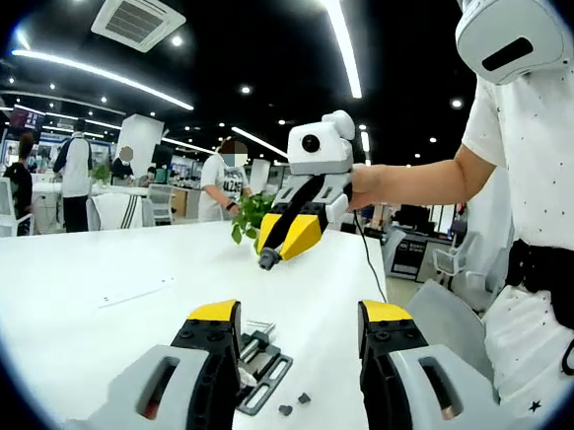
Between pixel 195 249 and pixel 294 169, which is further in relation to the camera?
pixel 195 249

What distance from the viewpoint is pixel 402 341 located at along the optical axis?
0.205ft

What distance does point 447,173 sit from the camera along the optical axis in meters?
0.289

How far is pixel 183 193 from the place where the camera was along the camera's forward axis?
4251mm

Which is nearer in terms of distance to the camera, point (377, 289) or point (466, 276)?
point (377, 289)

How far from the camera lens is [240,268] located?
733 mm

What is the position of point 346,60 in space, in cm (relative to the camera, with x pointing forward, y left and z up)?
(176.0, -63.3, 169.4)

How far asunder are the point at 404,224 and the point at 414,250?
52.5cm

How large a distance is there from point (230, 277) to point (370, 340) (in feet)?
2.076

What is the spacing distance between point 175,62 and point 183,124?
287.1cm

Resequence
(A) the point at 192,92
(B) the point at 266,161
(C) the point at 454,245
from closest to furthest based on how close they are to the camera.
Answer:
1. (C) the point at 454,245
2. (A) the point at 192,92
3. (B) the point at 266,161

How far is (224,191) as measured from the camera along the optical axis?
170.8 centimetres

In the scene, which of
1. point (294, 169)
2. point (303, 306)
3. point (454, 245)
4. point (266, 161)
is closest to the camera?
point (294, 169)

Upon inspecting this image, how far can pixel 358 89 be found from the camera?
224.5 cm

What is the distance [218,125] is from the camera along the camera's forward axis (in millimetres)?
5057

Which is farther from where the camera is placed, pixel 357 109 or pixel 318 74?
pixel 357 109

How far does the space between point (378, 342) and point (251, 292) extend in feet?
1.809

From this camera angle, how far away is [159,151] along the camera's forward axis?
10.606ft

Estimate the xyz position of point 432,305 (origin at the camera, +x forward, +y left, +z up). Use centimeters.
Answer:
(35.0, -32.1, -20.3)

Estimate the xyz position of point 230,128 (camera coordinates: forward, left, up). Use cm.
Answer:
(517.6, 155.1, 232.8)

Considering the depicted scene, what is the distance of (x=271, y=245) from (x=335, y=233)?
1707 millimetres

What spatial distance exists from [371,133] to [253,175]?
3390 mm

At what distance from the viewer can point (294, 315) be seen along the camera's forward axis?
0.483m
